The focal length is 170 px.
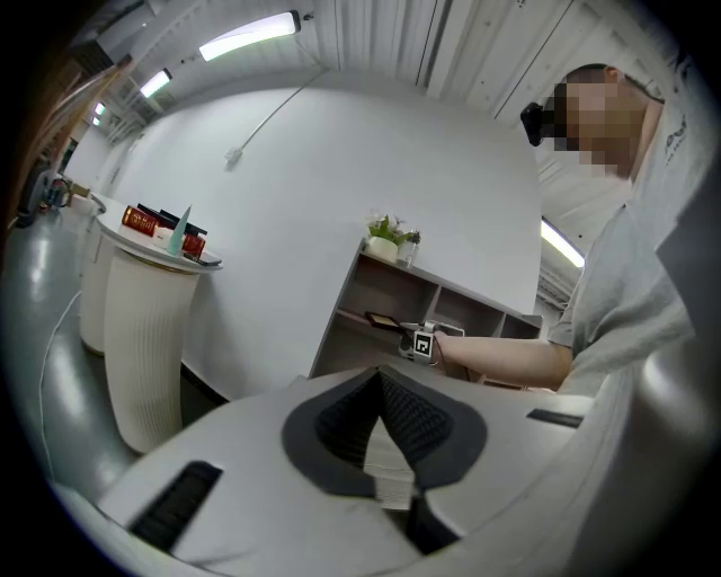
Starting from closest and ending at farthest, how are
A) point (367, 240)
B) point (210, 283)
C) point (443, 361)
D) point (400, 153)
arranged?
point (443, 361)
point (367, 240)
point (210, 283)
point (400, 153)

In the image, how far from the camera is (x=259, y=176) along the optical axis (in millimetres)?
714

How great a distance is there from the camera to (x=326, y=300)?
669 mm

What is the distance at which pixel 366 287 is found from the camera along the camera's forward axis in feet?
2.170

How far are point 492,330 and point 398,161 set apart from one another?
0.887m

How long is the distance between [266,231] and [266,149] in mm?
550

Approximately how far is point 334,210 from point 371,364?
668 mm

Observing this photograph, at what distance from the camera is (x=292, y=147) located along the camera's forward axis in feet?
2.410

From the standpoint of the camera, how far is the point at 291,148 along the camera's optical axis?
0.733m

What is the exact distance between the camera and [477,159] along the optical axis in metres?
0.755

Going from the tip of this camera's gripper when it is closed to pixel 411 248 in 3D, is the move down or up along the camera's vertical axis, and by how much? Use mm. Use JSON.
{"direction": "up", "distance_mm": 196}

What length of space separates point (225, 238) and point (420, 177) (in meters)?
1.002

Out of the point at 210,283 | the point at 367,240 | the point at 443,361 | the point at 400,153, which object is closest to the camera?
the point at 443,361

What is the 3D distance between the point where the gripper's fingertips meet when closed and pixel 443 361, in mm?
345

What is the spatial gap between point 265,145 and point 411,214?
3.062 ft

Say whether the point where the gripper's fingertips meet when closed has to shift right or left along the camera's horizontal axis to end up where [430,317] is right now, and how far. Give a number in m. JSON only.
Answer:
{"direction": "right", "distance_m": 0.215}

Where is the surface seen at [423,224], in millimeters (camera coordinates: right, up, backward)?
(256, 271, -705)

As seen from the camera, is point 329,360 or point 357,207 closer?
point 329,360

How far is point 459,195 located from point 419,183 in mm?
210

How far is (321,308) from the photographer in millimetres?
666

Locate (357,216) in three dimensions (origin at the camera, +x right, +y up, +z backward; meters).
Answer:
(-0.032, 0.299, -0.702)

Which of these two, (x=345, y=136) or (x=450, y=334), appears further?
(x=345, y=136)

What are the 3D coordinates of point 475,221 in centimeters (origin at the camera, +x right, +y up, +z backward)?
(54.1, 31.6, -71.4)

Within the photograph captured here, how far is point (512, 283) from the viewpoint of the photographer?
2.262ft

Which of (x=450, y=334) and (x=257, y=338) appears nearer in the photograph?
(x=450, y=334)

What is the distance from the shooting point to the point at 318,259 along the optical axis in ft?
2.238

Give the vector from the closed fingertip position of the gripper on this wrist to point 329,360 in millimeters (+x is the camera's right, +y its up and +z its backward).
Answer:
(-148, -240, -523)
